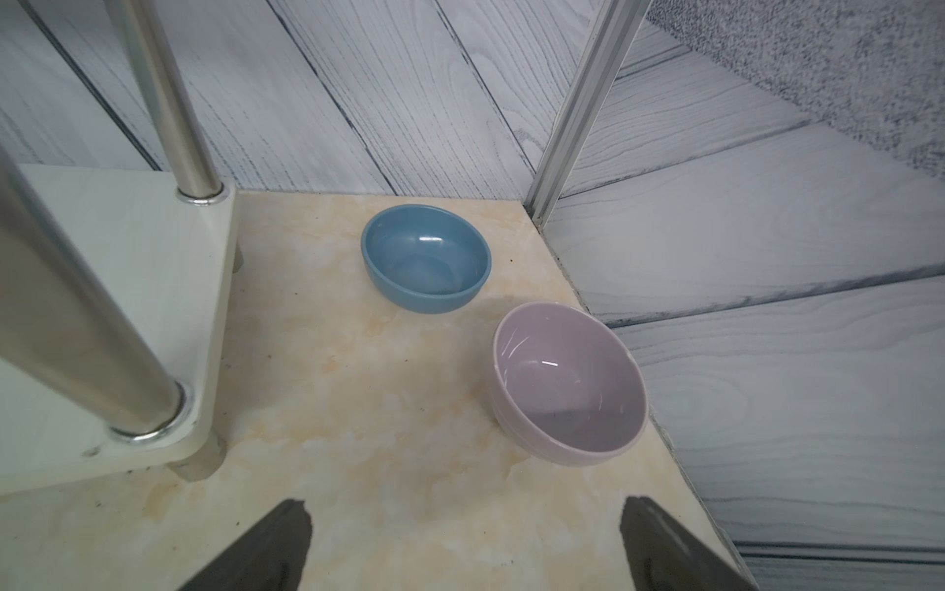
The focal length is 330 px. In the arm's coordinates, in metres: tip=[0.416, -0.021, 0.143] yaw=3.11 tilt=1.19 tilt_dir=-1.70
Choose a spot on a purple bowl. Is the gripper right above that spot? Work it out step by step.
Purple bowl: pixel (567, 389)
Spot straight below the gripper: (417, 560)
Gap right in the image ≈ 0.106 m
Gap up in the image ≈ 0.105 m
Image right, in the arm's axes = (cos(yaw), sin(yaw)) = (cos(3.11), sin(3.11)) = (-1.000, 0.032)
Image up, in the arm's axes = (-sin(yaw), cos(yaw)) = (-0.032, -1.000)
Move = gap right * image right + gap up * image up = 0.106 * (-1.000, 0.032) + 0.105 * (-0.032, -1.000) = (-0.109, -0.102) m
Goal = tip + move = (0.416, -0.021) + (-0.109, -0.102) = (0.307, -0.123) m
Length of the move = sqrt((-0.109)^2 + (-0.102)^2) = 0.149 m
Lined up (within 0.02 m)? 0.149 >= 0.02, so no
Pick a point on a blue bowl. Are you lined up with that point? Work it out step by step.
Blue bowl: pixel (424, 255)
Spot straight below the gripper: (417, 560)
Gap right in the image ≈ -0.019 m (measured parallel to the ground, though from here the point appears right of the landing spot)
Gap up in the image ≈ 0.234 m
Image right, in the arm's axes = (cos(yaw), sin(yaw)) = (cos(3.11), sin(3.11)) = (-1.000, 0.032)
Image up, in the arm's axes = (-sin(yaw), cos(yaw)) = (-0.032, -1.000)
Move = gap right * image right + gap up * image up = -0.019 * (-1.000, 0.032) + 0.234 * (-0.032, -1.000) = (0.012, -0.235) m
Goal = tip + move = (0.416, -0.021) + (0.012, -0.235) = (0.428, -0.256) m
Length of the move = sqrt(0.012^2 + (-0.235)^2) = 0.235 m
Lined up (within 0.02 m)? 0.235 >= 0.02, so no
